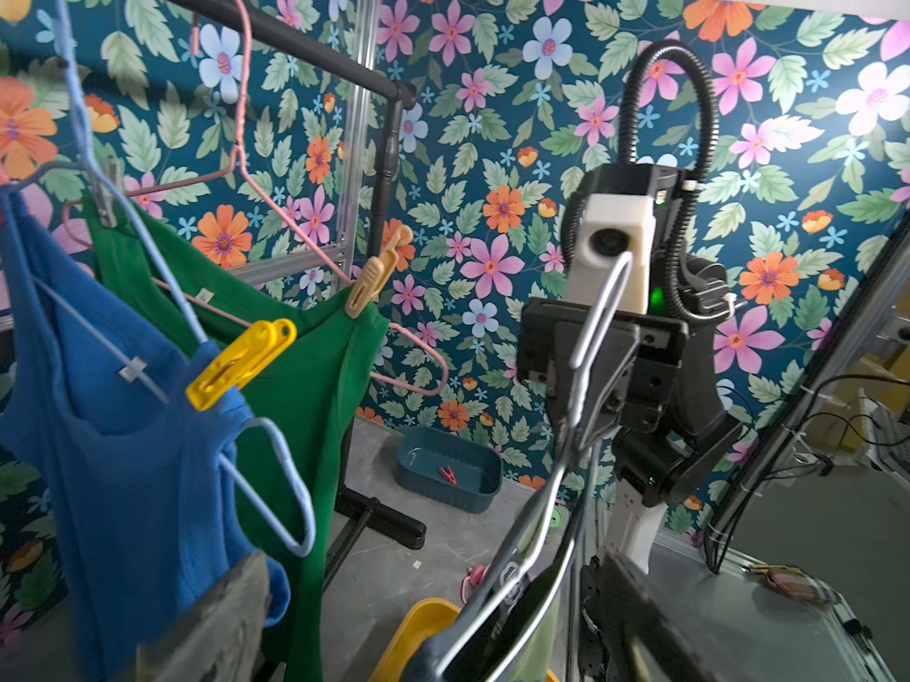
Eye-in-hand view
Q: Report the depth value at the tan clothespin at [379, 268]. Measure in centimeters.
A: 27.6 cm.
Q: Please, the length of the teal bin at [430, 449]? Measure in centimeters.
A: 26.2 cm.
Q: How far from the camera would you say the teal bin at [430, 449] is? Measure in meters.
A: 1.022 m.
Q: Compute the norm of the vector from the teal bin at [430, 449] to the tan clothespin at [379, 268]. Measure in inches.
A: 31.6 in.
